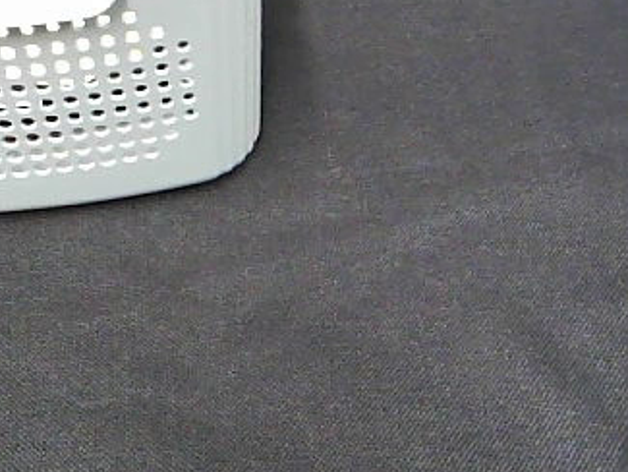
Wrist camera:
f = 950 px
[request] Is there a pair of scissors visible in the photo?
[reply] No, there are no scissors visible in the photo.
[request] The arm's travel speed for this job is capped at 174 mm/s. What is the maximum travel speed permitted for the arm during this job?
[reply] The arm's travel speed is capped at 174 mm/s.
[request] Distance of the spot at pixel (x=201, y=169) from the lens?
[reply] Approximately 421mm
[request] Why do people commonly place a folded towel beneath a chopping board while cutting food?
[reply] A folded towel, often dampened, keeps the board from slipping on the worktop.
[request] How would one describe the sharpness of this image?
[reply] Somewhat soft and grainy
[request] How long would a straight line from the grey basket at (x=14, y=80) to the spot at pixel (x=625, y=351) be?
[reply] Approximately 257mm
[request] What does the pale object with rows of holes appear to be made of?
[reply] Moulded plastic
